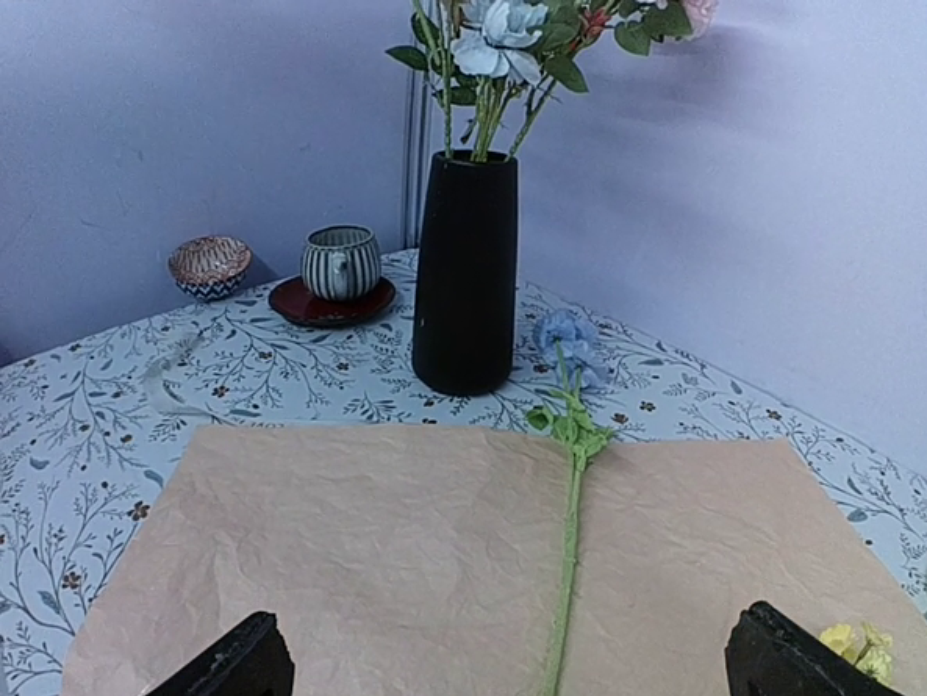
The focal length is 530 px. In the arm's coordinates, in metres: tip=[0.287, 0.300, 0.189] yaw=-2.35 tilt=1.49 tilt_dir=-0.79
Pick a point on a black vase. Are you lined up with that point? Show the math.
Black vase: at (466, 265)
Going straight down, the gripper lands: below the picture
Gap right in the picture ≈ -0.025 m
Gap up in the picture ≈ 0.364 m
Picture right, in the arm's axes = (cos(yaw), sin(yaw)) = (cos(-2.35), sin(-2.35)) = (-0.703, -0.711)
Picture up, in the arm's axes = (-sin(yaw), cos(yaw)) = (0.711, -0.703)
Move = gap right × picture right + gap up × picture up = -0.025 × (-0.703, -0.711) + 0.364 × (0.711, -0.703) = (0.276, -0.238) m
Target = tip + move = (0.287, 0.300) + (0.276, -0.238) = (0.563, 0.062) m
Length of the move = √(0.276² + (-0.238)²) = 0.364 m
Lined up (within 0.02 m)? 0.364 ≥ 0.02, so no
